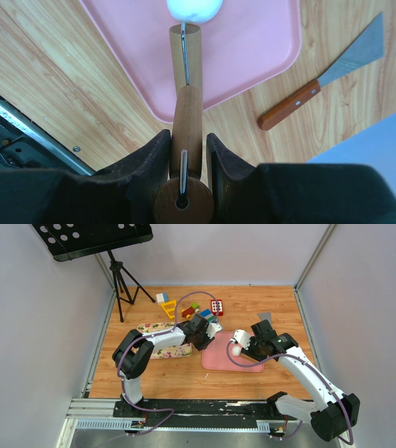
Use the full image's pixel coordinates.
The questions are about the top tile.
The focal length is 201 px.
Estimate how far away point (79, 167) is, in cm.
28.8
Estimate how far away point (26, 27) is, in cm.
19.2
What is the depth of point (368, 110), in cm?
40.2
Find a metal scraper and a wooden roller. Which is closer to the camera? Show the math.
Metal scraper: pixel (322, 79), depth ≈ 32.2 cm
Wooden roller: pixel (186, 46), depth ≈ 16.9 cm
Comparison: 16.9 < 32.2
Closer to the camera: wooden roller
